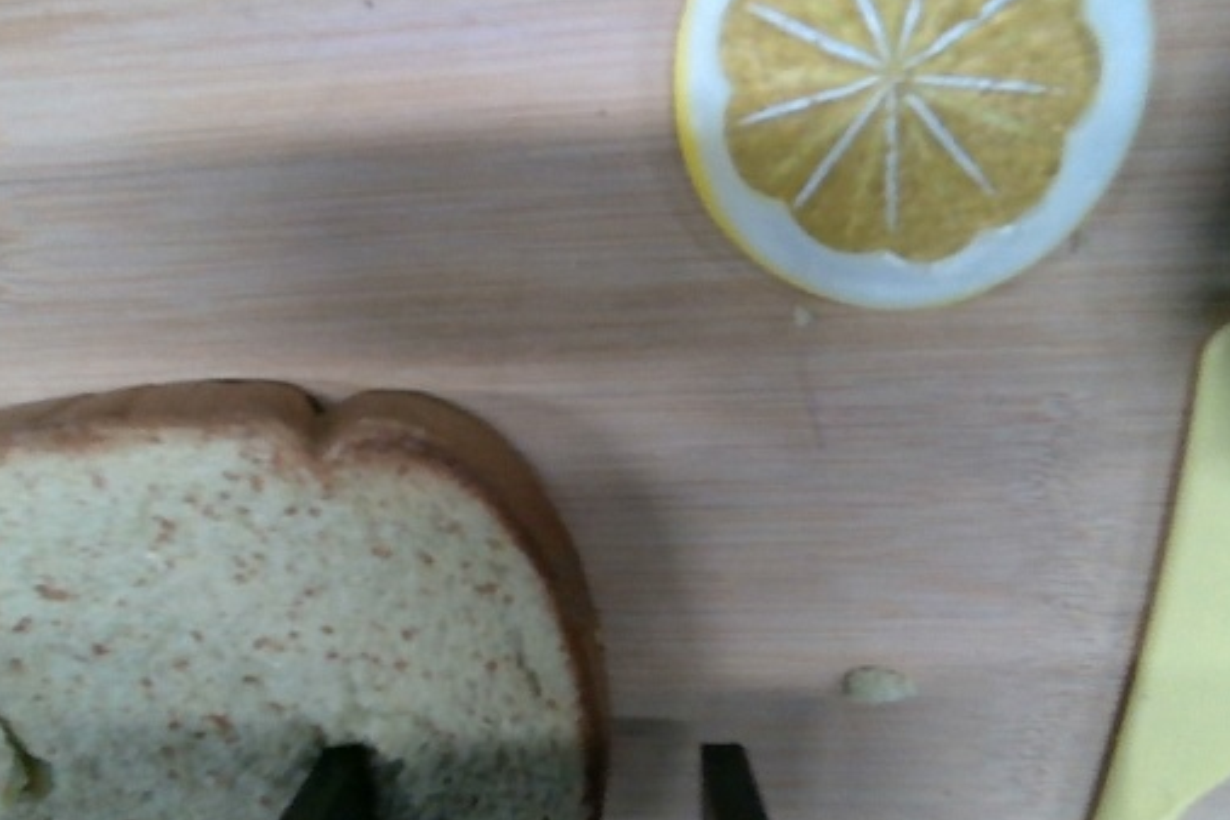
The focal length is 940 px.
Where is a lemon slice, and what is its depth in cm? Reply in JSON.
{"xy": [915, 52], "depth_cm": 11.7}
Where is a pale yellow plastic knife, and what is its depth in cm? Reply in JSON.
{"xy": [1211, 675], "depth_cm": 14.3}
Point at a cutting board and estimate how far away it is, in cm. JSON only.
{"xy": [321, 129], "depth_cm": 13.0}
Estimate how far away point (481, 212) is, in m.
0.13
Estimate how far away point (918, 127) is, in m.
0.12
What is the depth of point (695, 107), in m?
0.12
